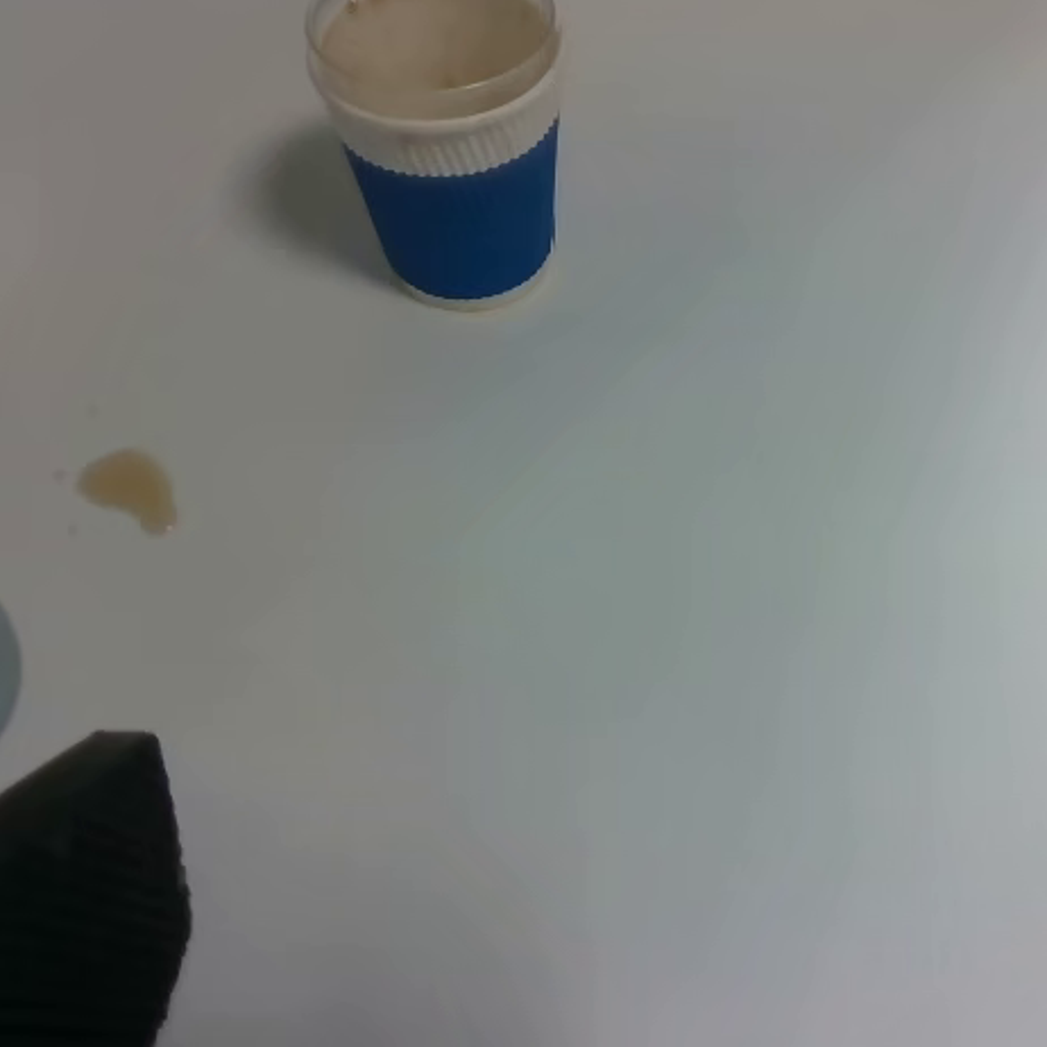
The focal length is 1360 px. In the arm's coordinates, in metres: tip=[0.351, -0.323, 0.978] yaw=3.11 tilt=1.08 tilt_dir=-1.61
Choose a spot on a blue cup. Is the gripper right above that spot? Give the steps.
Blue cup: pixel (443, 152)
Where the gripper would land: below the image
Gap right in the image ≈ -0.080 m
Gap up in the image ≈ 0.284 m
Image right, in the arm's axes = (cos(yaw), sin(yaw)) = (cos(3.11), sin(3.11)) = (-1.000, 0.032)
Image up, in the arm's axes = (-sin(yaw), cos(yaw)) = (-0.032, -1.000)
Move = gap right · image right + gap up · image up = -0.080 · (-1.000, 0.032) + 0.284 · (-0.032, -1.000) = (0.071, -0.287) m
New position = tip + move = (0.351, -0.323) + (0.071, -0.287) = (0.422, -0.610) m
Length of the move = √(0.071² + (-0.287)²) = 0.296 m
Lined up (within 0.02 m)? 0.296 ≥ 0.02, so no
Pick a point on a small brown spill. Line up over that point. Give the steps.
Small brown spill: pixel (132, 488)
Where the gripper would land: below the image
Gap right in the image ≈ -0.173 m
Gap up in the image ≈ 0.215 m
Image right, in the arm's axes = (cos(yaw), sin(yaw)) = (cos(3.11), sin(3.11)) = (-1.000, 0.032)
Image up, in the arm's axes = (-sin(yaw), cos(yaw)) = (-0.032, -1.000)
Move = gap right · image right + gap up · image up = -0.173 · (-1.000, 0.032) + 0.215 · (-0.032, -1.000) = (0.166, -0.221) m
New position = tip + move = (0.351, -0.323) + (0.166, -0.221) = (0.517, -0.544) m
Length of the move = √(0.166² + (-0.221)²) = 0.276 m
Lined up before moving (within 0.02 m)? 0.276 ≥ 0.02, so no
